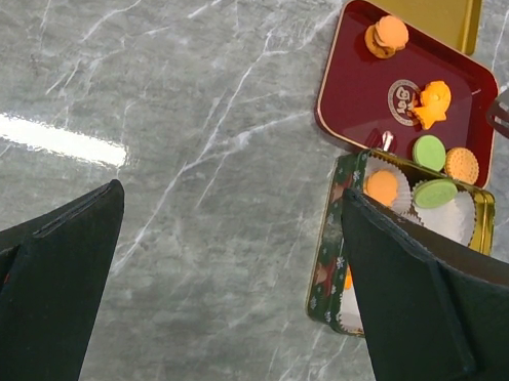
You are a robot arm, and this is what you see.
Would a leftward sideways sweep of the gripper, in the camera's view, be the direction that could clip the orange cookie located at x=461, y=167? no
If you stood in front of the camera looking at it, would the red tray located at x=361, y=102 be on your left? yes
